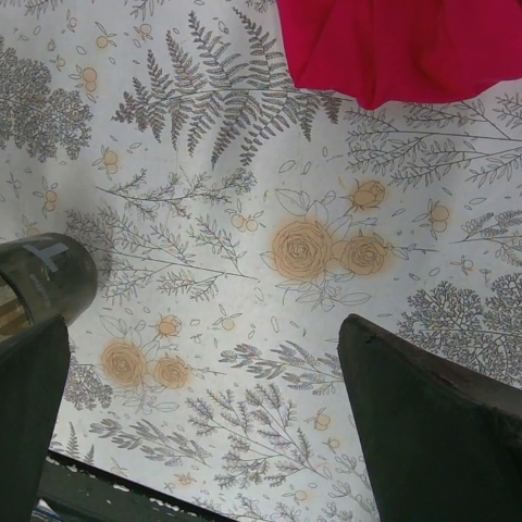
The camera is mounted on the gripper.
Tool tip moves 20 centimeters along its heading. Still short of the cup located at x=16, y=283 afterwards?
No

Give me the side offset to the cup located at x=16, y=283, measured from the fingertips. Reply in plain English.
To be in line with the cup located at x=16, y=283, the fingertips should slide 11 centimeters to the left.

